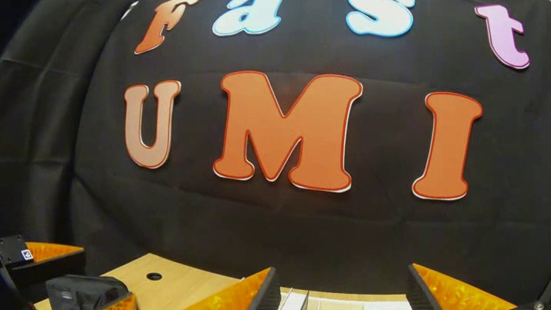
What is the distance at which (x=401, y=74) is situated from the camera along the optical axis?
49.4 cm

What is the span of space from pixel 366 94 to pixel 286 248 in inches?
19.45

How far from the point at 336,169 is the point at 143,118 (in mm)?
660

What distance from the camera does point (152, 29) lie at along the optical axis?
760mm

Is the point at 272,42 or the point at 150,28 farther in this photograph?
the point at 150,28

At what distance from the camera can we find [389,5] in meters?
0.493

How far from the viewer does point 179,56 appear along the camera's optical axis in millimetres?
703

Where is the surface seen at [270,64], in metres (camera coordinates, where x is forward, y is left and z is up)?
(0.597, 0.023, 0.260)

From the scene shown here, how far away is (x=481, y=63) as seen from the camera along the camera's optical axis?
0.427m

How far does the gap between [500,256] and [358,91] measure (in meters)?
0.680

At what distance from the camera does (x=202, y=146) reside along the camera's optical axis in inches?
26.52

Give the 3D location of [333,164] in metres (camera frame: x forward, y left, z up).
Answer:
(0.554, -0.133, -0.024)

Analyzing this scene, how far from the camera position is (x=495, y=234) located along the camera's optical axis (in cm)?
44.1

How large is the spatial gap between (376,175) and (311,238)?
25.0 cm

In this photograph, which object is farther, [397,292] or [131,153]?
[131,153]

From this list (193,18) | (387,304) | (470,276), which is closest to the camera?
(387,304)

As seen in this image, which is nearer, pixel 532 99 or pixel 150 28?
pixel 532 99

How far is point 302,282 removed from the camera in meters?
0.639

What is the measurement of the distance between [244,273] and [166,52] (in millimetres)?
850

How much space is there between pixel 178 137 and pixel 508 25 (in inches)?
41.68

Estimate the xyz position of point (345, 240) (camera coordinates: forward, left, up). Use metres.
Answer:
(0.576, -0.170, -0.246)

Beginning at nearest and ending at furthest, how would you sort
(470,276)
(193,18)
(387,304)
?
(387,304) → (470,276) → (193,18)

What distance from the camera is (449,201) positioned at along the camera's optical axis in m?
0.480
